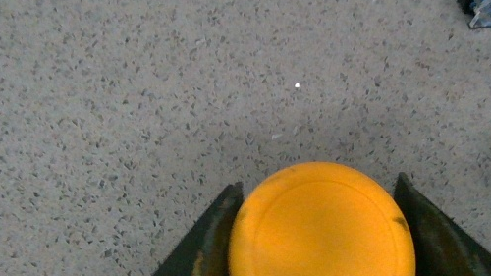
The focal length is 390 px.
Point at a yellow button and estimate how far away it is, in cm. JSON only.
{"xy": [321, 251], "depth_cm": 7.6}
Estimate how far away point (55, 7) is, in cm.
20.6
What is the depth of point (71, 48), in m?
0.194
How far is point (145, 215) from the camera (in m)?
0.157
